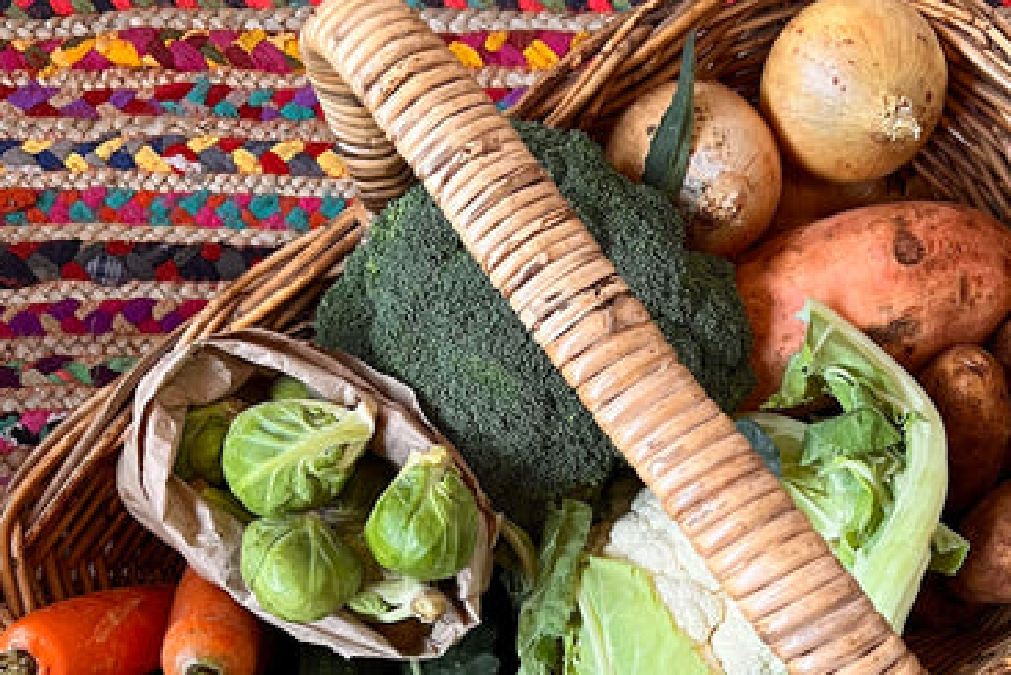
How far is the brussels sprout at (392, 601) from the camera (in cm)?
78.2
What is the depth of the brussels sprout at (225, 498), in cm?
79.7
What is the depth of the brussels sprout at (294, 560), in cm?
74.8
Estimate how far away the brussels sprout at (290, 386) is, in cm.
80.9
